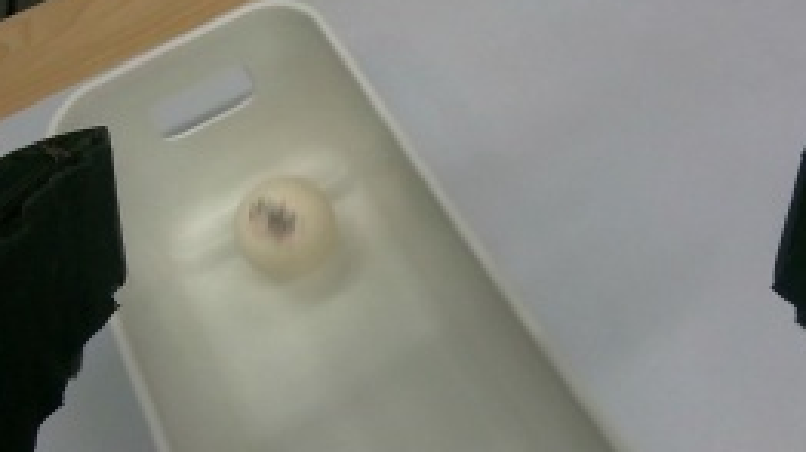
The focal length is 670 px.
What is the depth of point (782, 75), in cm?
30.5
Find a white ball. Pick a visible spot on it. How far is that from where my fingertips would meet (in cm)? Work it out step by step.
Where the fingertips would meet: at (444, 177), depth ≈ 11.4 cm
White ball: at (284, 226), depth ≈ 25.4 cm
Forward = object depth - fingertip depth = 25.4 - 11.4 = 14.0 cm
Right of the fingertips ≈ -4.9 cm
Down from the fingertips ≈ 2.8 cm
Distance = √(forward² + right² + down²) = √(14.0² + (-4.9)² + 2.8²) = 15.1 cm
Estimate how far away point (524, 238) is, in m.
0.276
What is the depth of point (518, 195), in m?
0.287
